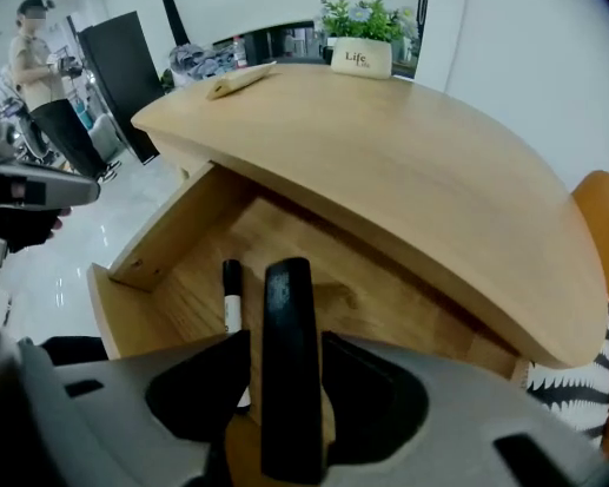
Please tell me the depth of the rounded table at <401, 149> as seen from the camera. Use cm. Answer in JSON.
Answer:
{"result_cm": 11.1}
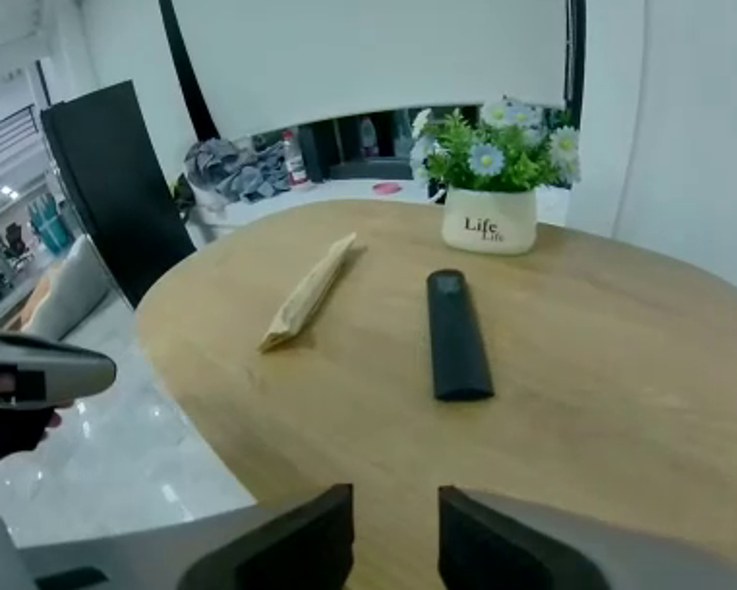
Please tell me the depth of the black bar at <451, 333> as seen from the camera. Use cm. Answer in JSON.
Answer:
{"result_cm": 22.9}
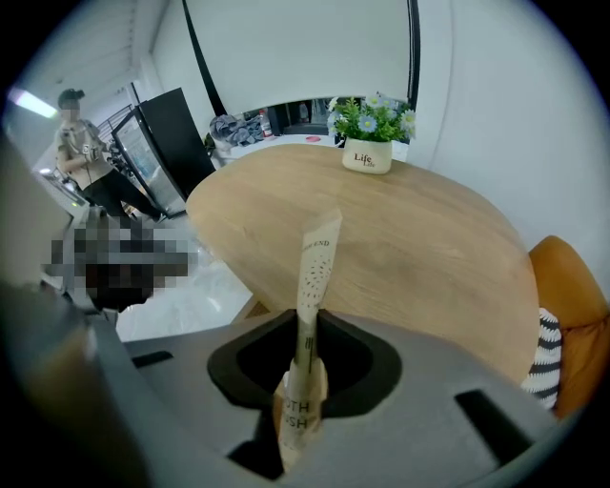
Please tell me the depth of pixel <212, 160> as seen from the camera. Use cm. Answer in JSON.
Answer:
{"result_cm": 133.0}
